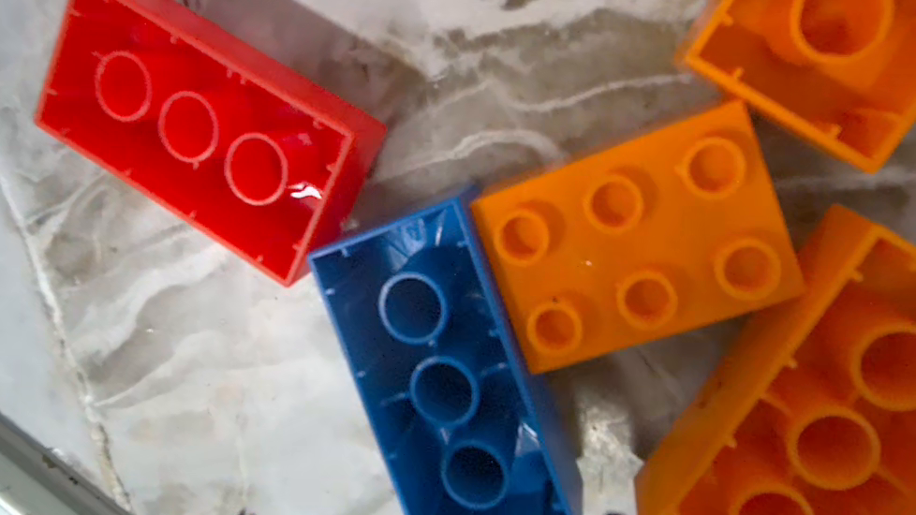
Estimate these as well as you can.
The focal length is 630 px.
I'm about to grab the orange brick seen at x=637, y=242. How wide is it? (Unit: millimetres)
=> That'd be about 30mm.
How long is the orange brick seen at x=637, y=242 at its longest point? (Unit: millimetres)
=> Maybe 47mm.
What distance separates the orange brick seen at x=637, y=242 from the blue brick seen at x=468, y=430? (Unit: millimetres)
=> 46mm or so.
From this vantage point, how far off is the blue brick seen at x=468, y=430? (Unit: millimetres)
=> About 119mm from the camera.
